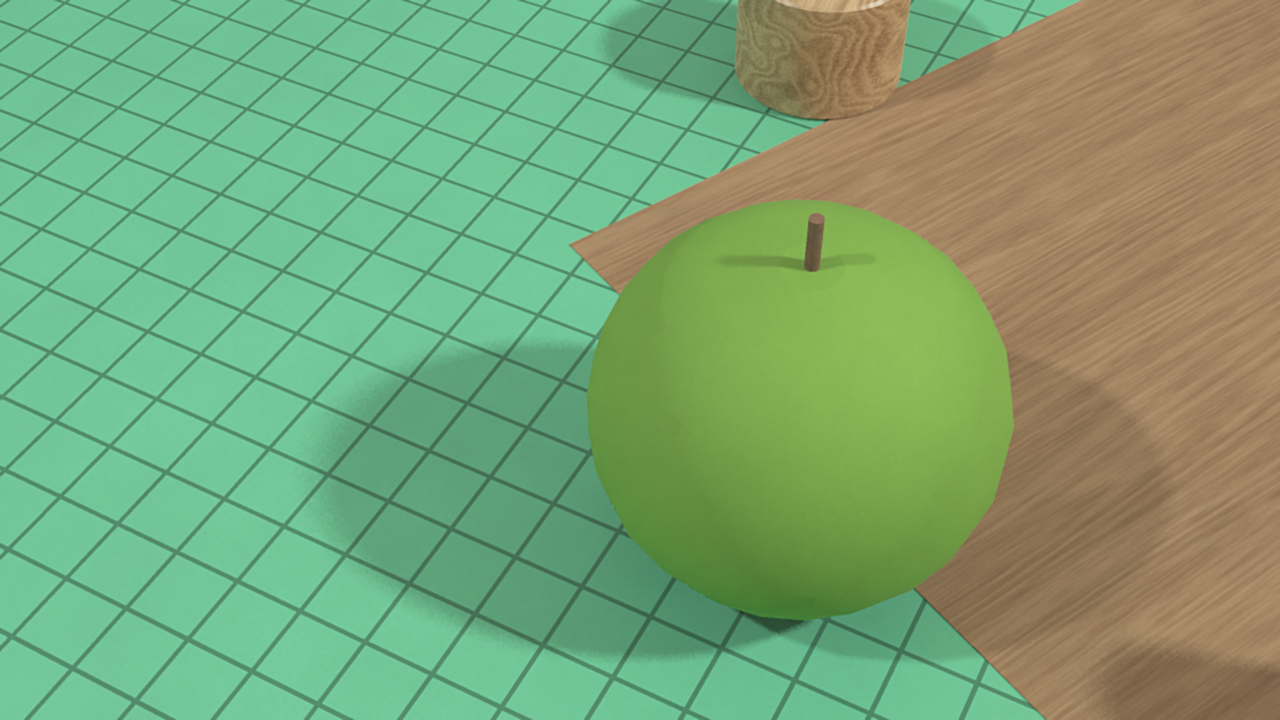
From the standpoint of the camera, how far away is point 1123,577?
28.8cm

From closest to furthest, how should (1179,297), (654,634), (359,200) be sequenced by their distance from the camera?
(654,634)
(1179,297)
(359,200)

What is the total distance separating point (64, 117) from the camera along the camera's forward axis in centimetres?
38.3

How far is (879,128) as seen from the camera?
0.378 m

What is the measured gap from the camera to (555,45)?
402mm

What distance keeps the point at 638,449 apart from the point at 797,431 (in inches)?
1.07

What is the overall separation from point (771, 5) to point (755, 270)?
13.3cm

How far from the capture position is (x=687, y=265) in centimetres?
25.5

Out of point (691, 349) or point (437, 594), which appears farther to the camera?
point (437, 594)

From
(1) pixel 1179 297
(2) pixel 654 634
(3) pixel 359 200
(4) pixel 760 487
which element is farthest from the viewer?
(3) pixel 359 200

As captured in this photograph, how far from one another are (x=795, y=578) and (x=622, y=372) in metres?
0.043

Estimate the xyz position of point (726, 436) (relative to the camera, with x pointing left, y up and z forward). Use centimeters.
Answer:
(-1.3, -1.2, 23.9)

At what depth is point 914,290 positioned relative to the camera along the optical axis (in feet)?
0.812

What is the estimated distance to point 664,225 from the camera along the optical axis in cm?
35.4

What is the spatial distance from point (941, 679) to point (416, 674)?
0.092 metres

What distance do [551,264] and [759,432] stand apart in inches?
4.70

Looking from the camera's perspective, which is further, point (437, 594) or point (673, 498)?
point (437, 594)

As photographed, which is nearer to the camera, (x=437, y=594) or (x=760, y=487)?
(x=760, y=487)

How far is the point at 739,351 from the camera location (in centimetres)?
24.1

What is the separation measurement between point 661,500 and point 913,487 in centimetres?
3.9

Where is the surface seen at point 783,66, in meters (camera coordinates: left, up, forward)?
(-0.034, 0.069, 0.371)

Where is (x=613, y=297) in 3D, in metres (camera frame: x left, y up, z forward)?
(0.006, 0.014, 0.339)

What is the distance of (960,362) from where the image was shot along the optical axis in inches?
9.67
